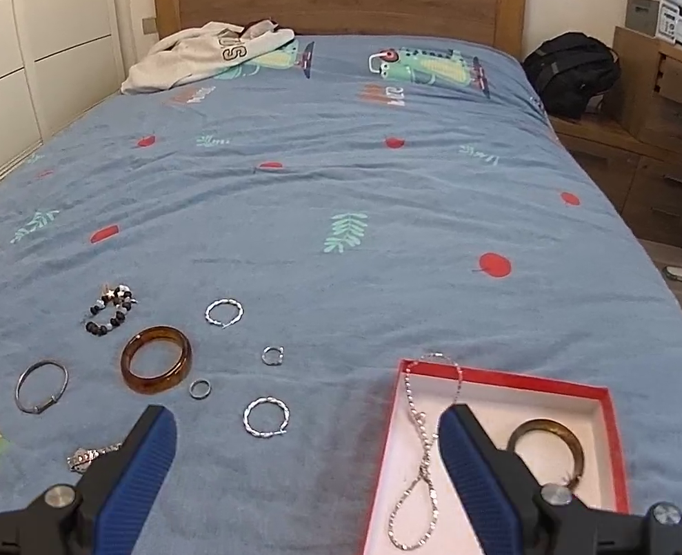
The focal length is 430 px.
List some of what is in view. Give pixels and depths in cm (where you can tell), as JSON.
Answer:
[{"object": "blue bedspread", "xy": [348, 217], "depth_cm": 60.1}, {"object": "silver chain", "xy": [423, 467]}, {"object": "dark amber bangle", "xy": [548, 435]}, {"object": "red box", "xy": [617, 452], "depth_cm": 27.6}]

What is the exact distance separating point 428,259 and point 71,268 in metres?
0.48

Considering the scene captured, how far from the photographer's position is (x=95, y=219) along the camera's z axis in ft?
1.95

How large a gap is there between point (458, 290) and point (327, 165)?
1.183ft

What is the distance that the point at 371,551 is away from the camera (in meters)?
0.26

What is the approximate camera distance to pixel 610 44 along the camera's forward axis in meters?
1.38

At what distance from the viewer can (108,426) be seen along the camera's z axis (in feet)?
1.08

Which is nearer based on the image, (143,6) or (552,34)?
(552,34)

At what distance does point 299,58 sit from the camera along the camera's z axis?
1.26 m

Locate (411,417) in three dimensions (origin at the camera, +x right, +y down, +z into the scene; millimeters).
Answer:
(63, 121, 352)

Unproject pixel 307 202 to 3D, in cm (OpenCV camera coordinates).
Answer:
(-4.9, -11.2, 62.7)

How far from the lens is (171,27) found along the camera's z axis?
1.56m

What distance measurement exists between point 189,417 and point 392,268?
29.1 cm

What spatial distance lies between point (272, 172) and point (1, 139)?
1140 mm

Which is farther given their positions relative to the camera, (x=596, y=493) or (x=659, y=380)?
(x=659, y=380)

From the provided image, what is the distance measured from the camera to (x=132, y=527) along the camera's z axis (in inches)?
2.90

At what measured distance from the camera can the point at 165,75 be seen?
1243mm

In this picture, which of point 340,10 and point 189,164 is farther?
point 340,10
